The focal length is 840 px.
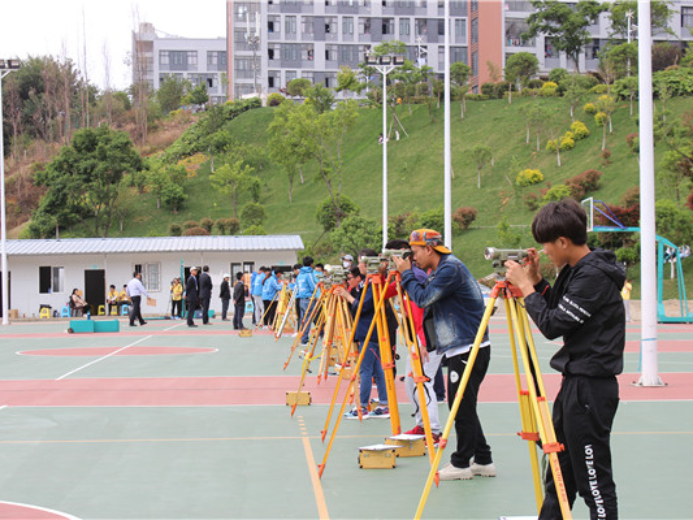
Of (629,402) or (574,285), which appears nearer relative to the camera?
(574,285)

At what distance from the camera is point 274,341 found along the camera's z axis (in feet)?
75.8

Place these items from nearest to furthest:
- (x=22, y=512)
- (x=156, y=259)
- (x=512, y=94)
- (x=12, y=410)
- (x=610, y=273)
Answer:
(x=610, y=273), (x=22, y=512), (x=12, y=410), (x=156, y=259), (x=512, y=94)

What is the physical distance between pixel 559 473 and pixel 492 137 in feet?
206

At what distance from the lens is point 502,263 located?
460 cm

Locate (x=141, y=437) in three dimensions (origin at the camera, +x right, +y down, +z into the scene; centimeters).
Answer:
(-229, 198, 932)

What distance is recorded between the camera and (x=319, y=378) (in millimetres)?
13271

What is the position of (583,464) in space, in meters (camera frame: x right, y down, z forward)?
(1.20, 1.04, 4.28)

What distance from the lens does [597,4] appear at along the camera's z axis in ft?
254

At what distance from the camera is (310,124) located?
57765 millimetres

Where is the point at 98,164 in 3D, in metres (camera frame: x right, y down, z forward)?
(-17.31, -6.66, 58.32)

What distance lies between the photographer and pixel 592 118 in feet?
200

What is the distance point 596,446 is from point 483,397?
7.97 m

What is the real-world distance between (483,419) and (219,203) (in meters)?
58.6

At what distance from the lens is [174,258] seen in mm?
40443

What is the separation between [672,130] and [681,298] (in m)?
15.4

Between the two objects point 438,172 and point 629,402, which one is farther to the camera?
point 438,172

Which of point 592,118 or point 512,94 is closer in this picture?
point 592,118

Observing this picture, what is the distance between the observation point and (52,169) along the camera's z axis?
59.1m

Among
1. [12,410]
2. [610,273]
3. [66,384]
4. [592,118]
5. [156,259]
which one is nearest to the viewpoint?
[610,273]

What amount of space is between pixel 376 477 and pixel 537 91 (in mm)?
69176

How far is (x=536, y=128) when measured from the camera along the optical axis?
60.5 meters

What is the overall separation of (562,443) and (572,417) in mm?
239
